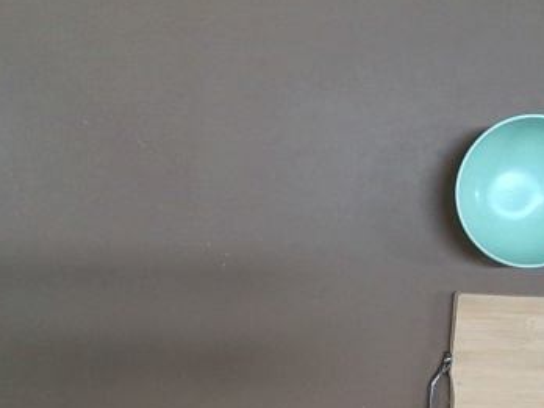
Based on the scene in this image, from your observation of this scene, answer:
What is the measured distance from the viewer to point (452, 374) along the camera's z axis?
1.834 ft

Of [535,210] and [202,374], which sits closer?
[535,210]

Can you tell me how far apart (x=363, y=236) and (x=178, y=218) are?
177 mm

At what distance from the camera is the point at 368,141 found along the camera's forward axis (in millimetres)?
574

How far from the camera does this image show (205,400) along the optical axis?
0.587 meters

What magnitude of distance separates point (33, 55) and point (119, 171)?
0.132m

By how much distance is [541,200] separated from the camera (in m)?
0.550

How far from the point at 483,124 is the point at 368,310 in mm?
207

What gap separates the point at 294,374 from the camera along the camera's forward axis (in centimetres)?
58.0

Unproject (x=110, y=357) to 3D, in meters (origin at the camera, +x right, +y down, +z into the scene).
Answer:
(-0.159, 0.151, 0.594)

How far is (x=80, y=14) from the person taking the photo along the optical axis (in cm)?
59.4

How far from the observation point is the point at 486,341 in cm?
55.6

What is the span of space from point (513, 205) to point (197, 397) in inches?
14.04

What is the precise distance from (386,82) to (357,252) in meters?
0.162

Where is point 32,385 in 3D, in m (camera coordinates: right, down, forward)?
(-0.238, 0.181, 0.600)

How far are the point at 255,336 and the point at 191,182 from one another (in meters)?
0.161

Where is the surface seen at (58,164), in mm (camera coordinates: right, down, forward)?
(-202, -35, 596)

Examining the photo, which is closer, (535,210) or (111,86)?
(535,210)

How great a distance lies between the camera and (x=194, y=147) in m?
0.586

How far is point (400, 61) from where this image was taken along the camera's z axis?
57.1 centimetres

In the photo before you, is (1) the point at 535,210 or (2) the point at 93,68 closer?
(1) the point at 535,210
